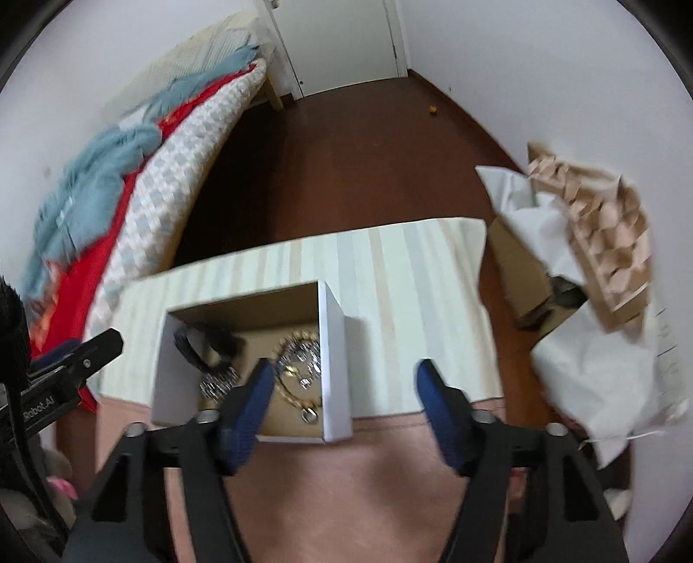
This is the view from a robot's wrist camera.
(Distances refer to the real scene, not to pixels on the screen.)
A straight line from the spot at (368,93) to the spot at (500,296) would be 165.8 centimeters long.
Weighing the spot at (402,276) against the spot at (336,495) for camera distance, the nearer is the spot at (336,495).
The camera sees the spot at (500,296) at a depth of 66.4 centimeters.
The distance between the camera and the spot at (344,240) comes out to 30.8 centimeters.
Between the spot at (368,93) and the spot at (516,128), the lens is nearest to the spot at (516,128).
Measured from the camera, the spot at (376,239) is 29.9 centimeters away.
